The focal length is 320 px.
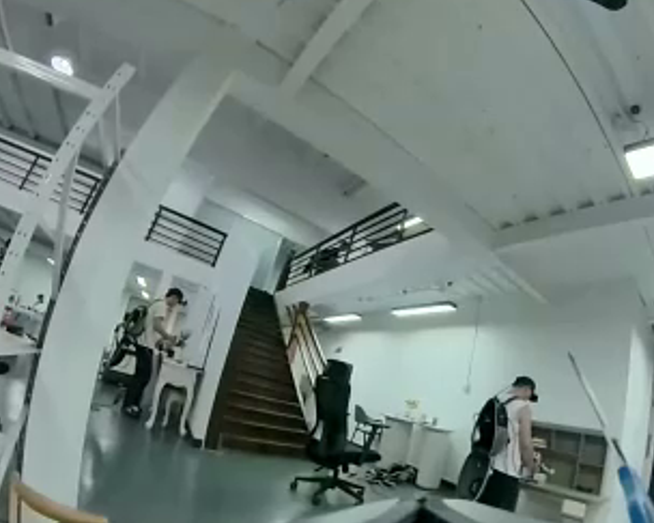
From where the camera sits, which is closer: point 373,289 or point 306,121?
point 306,121

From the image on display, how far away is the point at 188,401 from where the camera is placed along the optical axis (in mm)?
3175

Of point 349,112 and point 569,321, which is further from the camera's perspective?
point 569,321

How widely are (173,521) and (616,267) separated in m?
3.797

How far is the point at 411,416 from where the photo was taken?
368.2 centimetres

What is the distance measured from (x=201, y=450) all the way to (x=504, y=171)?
11.051ft

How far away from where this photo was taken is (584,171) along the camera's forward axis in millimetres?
1663

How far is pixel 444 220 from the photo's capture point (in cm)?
238.5

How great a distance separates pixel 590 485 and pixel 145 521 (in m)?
3.214

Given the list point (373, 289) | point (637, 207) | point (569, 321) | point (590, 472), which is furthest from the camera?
point (373, 289)

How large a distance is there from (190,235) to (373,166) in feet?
13.860

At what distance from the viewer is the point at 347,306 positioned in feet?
16.000

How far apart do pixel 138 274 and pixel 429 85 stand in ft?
15.110

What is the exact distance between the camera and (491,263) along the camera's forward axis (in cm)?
267.6

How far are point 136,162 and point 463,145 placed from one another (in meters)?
1.779

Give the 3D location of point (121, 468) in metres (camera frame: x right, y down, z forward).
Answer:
(-1.426, 1.221, 1.765)

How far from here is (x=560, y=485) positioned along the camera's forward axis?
187.3 cm

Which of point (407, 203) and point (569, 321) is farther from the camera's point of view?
point (569, 321)

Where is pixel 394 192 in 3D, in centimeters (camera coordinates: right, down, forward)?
(44.0, -47.5, 220.3)

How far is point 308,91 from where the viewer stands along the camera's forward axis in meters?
1.936

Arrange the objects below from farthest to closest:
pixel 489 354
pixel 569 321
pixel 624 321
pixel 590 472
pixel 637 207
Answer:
pixel 489 354 > pixel 569 321 > pixel 624 321 > pixel 590 472 > pixel 637 207

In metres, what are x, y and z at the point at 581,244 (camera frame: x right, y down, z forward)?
(2.071, -0.258, 2.212)

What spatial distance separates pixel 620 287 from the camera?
2.346 m
